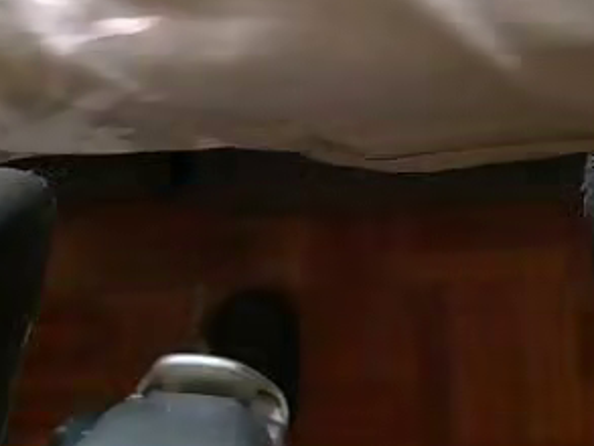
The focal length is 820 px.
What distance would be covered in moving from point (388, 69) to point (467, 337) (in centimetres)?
48.4

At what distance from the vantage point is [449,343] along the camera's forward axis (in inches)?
27.44

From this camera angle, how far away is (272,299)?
691 millimetres

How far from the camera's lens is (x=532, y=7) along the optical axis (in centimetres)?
23.0

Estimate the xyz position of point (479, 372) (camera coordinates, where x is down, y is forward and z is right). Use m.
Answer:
(0.124, 0.698, 0.153)

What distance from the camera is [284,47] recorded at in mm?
246

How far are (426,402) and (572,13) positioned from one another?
51.6 cm

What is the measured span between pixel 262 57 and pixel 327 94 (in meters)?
0.03

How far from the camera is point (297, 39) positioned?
244 millimetres

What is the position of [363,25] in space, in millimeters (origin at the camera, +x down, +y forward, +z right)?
(-59, 239, 20)

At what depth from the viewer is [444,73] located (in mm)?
248

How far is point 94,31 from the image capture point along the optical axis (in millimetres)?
240

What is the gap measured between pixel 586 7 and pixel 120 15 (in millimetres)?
139

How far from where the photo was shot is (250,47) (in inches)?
9.81

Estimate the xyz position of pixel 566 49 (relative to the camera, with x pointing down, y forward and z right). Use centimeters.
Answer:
(-5.2, 23.8, 8.0)

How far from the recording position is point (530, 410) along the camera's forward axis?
0.70 meters
